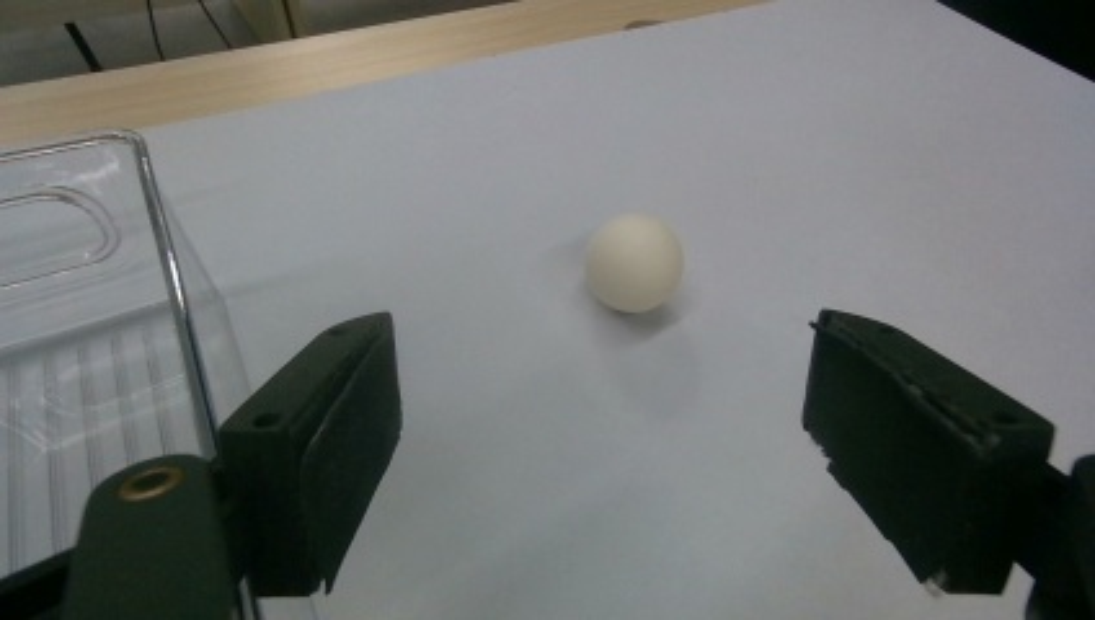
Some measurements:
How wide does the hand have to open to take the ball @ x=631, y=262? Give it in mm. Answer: 38 millimeters
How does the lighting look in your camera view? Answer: The lighting is rather dim, with only soft shadows on the table.
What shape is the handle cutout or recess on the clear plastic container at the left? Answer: It is elongated with a rounded end.
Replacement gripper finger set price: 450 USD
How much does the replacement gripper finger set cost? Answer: 450 USD
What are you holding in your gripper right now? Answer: Nothing, the gripper is empty.
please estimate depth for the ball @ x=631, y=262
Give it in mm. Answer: 214 millimeters
